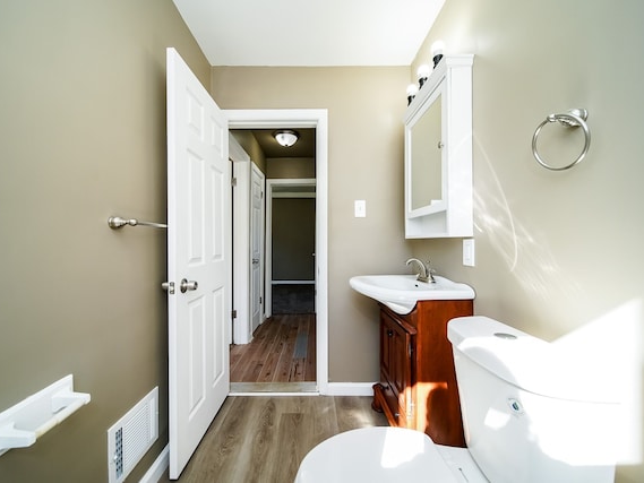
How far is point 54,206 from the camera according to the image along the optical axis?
2.59 ft

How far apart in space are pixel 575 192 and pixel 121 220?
56.3 inches

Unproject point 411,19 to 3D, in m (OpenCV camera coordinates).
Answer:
(0.50, -1.25, 1.64)

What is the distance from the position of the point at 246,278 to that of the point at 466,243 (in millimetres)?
2271

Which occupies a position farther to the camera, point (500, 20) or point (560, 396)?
point (500, 20)

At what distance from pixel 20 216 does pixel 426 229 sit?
1.73 m

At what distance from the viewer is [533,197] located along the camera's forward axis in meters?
0.93

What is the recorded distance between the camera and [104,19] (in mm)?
997

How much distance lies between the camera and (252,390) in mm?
2083

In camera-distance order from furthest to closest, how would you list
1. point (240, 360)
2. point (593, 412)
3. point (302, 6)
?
point (240, 360) > point (302, 6) > point (593, 412)

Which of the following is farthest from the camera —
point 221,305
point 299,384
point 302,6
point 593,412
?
point 299,384

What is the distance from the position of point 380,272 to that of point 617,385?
145cm

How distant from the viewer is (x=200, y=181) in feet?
5.02

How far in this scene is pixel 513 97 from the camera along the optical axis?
3.35 feet

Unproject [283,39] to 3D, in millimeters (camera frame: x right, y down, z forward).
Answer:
(-240, -1251, 1783)

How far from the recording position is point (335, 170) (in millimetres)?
2067

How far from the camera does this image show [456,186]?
1292 millimetres

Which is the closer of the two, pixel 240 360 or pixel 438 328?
pixel 438 328

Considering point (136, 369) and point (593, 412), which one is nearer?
point (593, 412)

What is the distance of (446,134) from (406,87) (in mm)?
973

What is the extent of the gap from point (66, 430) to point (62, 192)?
2.28 ft

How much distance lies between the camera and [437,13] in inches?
62.7

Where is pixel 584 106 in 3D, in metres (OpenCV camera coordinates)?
(0.66, -0.34, 0.74)
